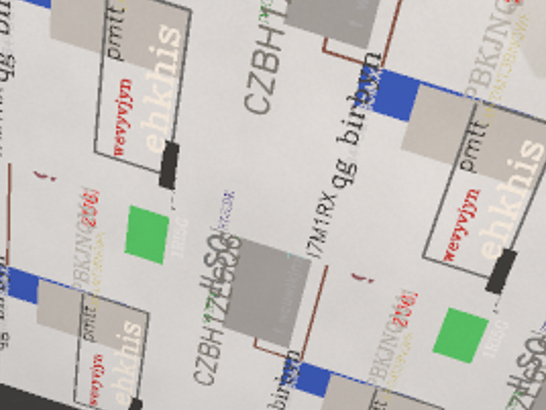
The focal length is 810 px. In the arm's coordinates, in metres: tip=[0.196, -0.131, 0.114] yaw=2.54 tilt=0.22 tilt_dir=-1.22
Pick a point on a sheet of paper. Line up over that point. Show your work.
Sheet of paper: at (439, 186)
Spot straight below the gripper: (416, 204)
Offset right in the image ≈ 0.005 m
Offset up in the image ≈ 0.006 m
Image right, in the arm's axes = (cos(yaw), sin(yaw)) = (cos(2.54), sin(2.54)) = (-0.824, 0.566)
Image up, in the arm's axes = (-sin(yaw), cos(yaw)) = (-0.566, -0.824)
Move = offset right · image right + offset up · image up = 0.005 · (-0.824, 0.566) + 0.006 · (-0.566, -0.824) = (-0.008, -0.002) m
New position = tip + move = (0.196, -0.131) + (-0.008, -0.002) = (0.188, -0.133) m
Distance to move = √((-0.008)² + (-0.002)²) = 0.008 m
Lined up to begin with (within 0.02 m)? 0.008 < 0.02, so yes
